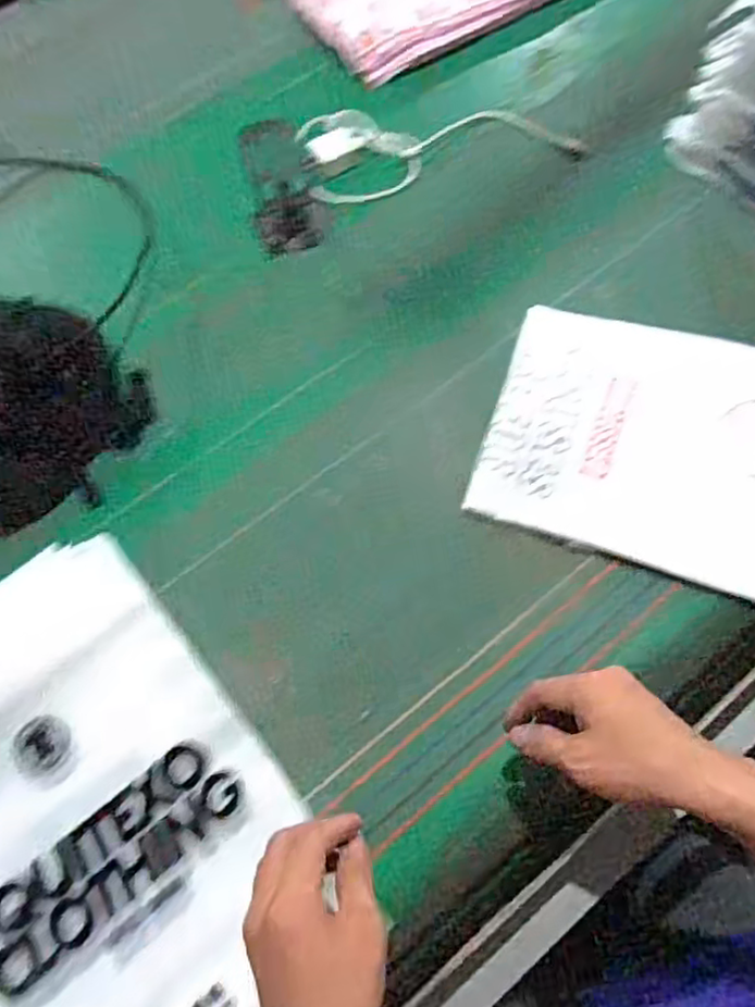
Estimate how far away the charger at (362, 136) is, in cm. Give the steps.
Opposite edges: (306, 193), (574, 138)
Physical size ≈ 30.6 cm
Apparent size = √((574 − 306)² + (193 − 138)²) = 274 px
Focal length ≈ 710 px
Distance from the camera = focal length × physical size ÷ apparent size = 710 × 30.6 ÷ 274 = 79.3 cm
